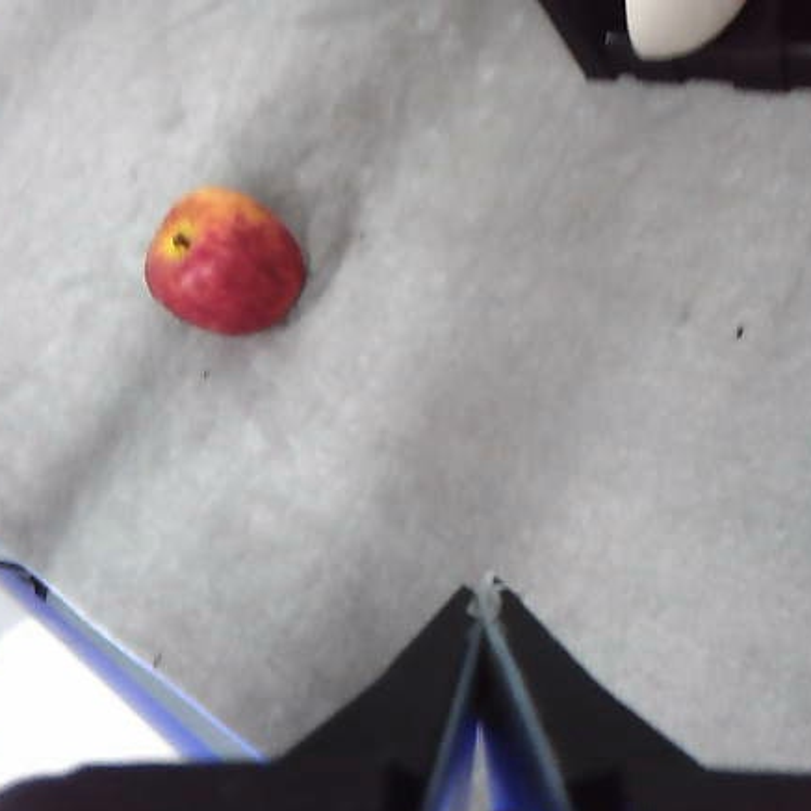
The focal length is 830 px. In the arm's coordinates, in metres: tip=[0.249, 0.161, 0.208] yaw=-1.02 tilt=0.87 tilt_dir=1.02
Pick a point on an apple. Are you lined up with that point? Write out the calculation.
Apple: at (225, 268)
Where the gripper would land, going straight down: (749, 704)
Gap right in the image ≈ -0.219 m
Gap up in the image ≈ 0.205 m
Image right, in the arm's axes = (cos(yaw), sin(yaw)) = (cos(-1.02), sin(-1.02)) = (0.523, -0.852)
Image up, in the arm's axes = (-sin(yaw), cos(yaw)) = (0.852, 0.523)
Move = gap right * image right + gap up * image up = -0.219 * (0.523, -0.852) + 0.205 * (0.852, 0.523) = (0.060, 0.294) m
New position = tip + move = (0.249, 0.161) + (0.060, 0.294) = (0.309, 0.455) m
Distance to move = sqrt(0.060^2 + 0.294^2) = 0.300 m
Lined up (within 0.02 m)? 0.300 >= 0.02, so no
